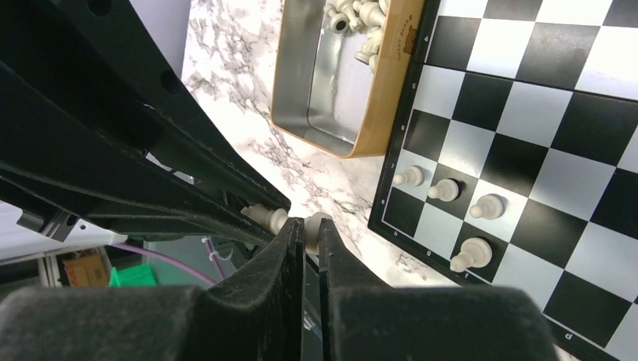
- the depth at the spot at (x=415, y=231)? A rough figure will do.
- 10 inches
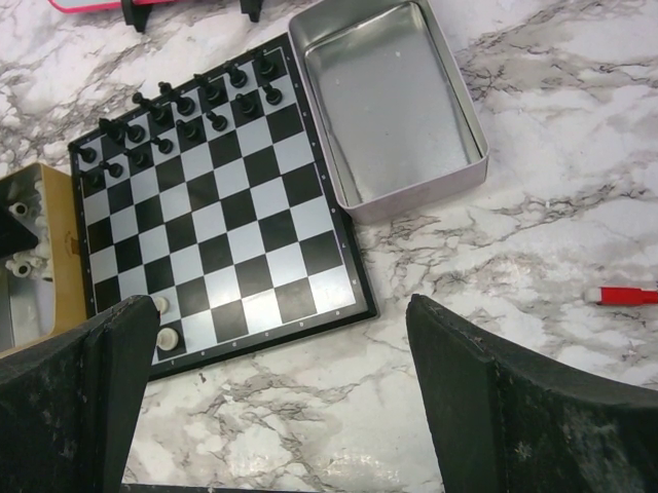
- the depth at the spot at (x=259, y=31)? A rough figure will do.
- 18 inches
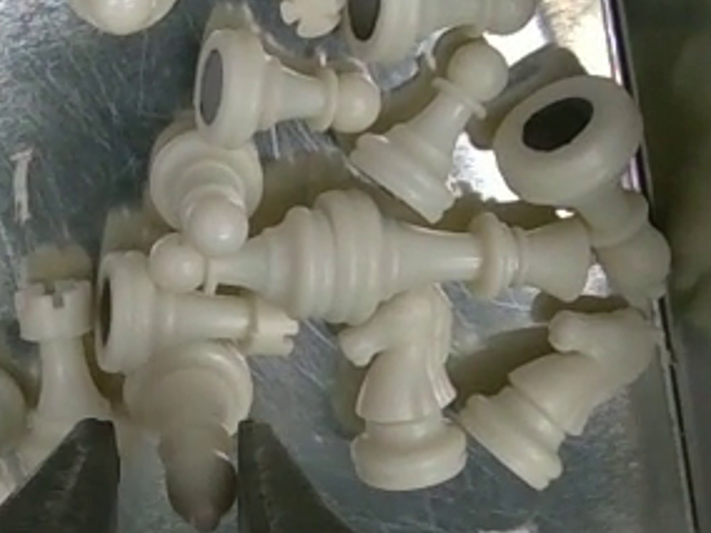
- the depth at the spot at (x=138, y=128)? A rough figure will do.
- 6 inches
